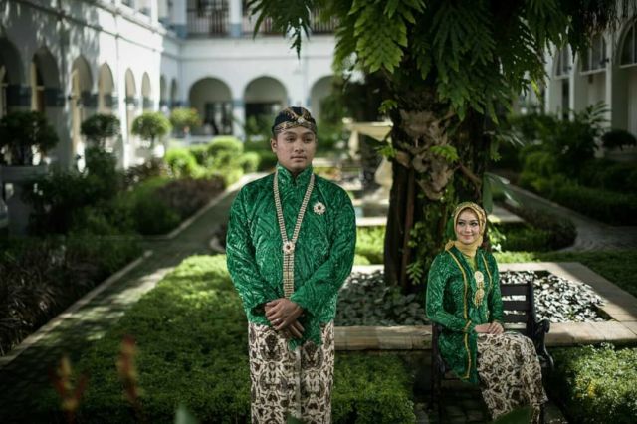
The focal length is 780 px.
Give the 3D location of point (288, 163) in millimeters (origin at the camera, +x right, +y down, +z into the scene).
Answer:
(-129, -205, 3328)

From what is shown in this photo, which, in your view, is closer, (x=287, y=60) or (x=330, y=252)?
(x=330, y=252)

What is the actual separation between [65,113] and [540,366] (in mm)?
13317

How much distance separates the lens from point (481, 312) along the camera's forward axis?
4.11m

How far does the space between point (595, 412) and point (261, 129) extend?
24.7 meters

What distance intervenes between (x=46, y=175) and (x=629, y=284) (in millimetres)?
8268

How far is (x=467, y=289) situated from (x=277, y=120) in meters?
1.43

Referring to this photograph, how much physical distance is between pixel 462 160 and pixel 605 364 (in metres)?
1.99

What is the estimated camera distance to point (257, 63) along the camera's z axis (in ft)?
96.4

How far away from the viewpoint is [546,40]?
5223 mm

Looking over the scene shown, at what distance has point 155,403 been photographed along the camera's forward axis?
4281mm

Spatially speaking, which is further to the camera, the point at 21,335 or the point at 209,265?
the point at 209,265

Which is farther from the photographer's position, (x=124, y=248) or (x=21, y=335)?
(x=124, y=248)

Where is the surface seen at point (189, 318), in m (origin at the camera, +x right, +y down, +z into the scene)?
(-1.03, 0.85, 6.25)

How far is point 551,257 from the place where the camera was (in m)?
8.36

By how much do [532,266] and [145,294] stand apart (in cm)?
363

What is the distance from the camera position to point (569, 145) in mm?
14477

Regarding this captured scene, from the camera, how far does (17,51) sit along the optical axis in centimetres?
1301

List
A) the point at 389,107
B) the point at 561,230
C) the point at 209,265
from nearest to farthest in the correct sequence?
the point at 389,107, the point at 209,265, the point at 561,230

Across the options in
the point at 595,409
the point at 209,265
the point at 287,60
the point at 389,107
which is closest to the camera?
the point at 595,409

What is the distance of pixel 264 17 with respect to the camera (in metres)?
4.82

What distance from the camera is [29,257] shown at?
26.9ft

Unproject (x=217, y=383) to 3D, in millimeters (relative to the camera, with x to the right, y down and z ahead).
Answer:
(-586, 996, 4555)
